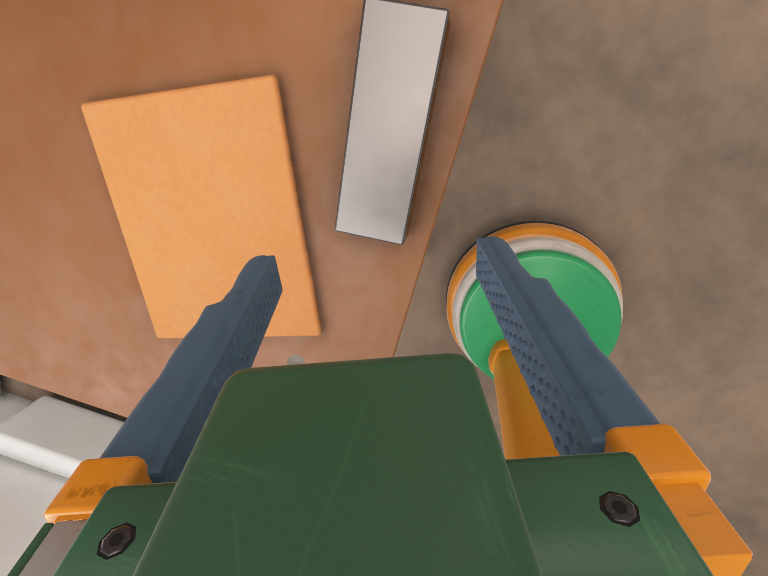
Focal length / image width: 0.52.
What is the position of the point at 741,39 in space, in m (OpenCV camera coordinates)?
(0.736, -0.512, 0.842)

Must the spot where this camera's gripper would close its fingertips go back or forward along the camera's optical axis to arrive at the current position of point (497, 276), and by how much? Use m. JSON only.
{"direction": "back", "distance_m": 0.033}

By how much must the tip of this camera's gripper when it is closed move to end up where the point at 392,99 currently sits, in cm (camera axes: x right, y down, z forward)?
(0.8, -10.5, 8.1)

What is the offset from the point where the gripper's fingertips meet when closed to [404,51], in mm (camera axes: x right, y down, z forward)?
(15, -129, 70)

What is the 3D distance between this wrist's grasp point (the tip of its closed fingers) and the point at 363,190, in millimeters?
118

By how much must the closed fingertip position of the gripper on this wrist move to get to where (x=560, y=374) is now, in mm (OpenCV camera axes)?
(42, 29, -77)

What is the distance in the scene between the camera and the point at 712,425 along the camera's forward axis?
115.6 centimetres

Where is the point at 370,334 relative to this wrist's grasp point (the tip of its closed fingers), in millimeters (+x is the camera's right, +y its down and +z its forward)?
(-9, 49, 176)

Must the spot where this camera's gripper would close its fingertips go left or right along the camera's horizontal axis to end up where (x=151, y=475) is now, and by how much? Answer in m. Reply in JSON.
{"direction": "left", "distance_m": 0.042}

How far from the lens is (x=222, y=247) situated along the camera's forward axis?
0.330m

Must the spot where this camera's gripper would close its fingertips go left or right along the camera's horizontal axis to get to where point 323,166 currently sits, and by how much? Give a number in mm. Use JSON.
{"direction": "left", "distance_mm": 42}

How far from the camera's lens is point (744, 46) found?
845 millimetres

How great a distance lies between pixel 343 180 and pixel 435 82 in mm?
82

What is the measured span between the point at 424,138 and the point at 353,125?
1.80 inches

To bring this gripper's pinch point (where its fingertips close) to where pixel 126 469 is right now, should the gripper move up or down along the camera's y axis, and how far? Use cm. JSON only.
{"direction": "down", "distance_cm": 4.3}

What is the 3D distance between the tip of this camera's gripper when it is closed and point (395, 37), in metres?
0.152

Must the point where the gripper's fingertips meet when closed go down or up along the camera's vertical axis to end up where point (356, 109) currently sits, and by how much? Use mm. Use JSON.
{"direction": "up", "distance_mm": 102}

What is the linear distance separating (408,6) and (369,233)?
5.26 inches

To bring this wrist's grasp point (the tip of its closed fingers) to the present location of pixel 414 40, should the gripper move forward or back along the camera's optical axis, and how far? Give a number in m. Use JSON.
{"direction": "forward", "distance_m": 0.068}

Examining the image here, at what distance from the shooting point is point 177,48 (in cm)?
28.8
